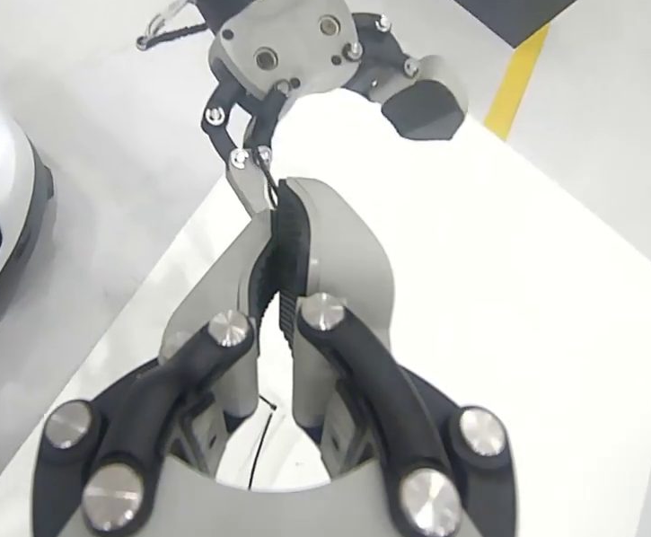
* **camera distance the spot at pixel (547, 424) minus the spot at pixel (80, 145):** -19 inches
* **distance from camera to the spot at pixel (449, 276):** 19 inches
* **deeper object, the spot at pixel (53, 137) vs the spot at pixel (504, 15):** The spot at pixel (504, 15)
